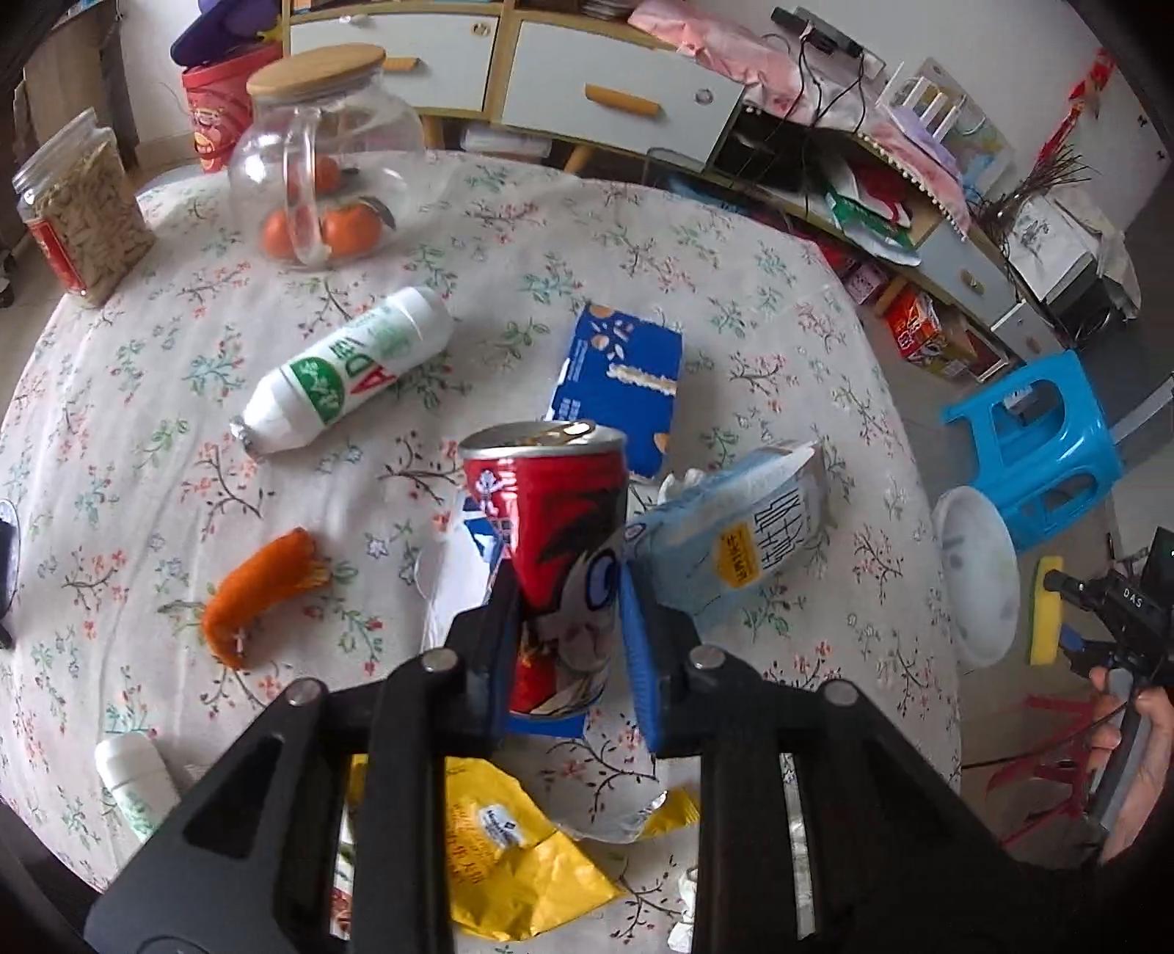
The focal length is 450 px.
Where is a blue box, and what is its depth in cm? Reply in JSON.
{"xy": [621, 382], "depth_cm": 22.2}
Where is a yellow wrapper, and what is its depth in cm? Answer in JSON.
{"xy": [507, 845], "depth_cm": 12.9}
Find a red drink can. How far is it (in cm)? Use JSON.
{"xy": [558, 507], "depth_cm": 10.0}
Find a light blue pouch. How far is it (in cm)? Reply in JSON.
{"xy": [742, 536], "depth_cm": 18.4}
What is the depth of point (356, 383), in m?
0.183
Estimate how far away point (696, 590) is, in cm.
17.1
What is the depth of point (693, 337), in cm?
28.5
